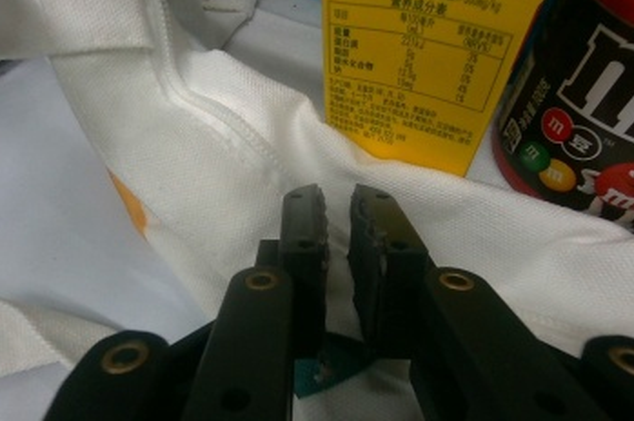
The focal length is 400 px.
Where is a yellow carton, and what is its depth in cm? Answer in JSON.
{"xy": [418, 68], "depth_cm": 8.6}
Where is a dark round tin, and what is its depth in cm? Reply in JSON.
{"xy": [602, 113], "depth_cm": 8.9}
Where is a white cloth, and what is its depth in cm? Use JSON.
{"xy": [211, 149], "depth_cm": 10.3}
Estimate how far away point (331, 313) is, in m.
0.091
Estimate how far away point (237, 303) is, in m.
0.060
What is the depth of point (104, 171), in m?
0.144
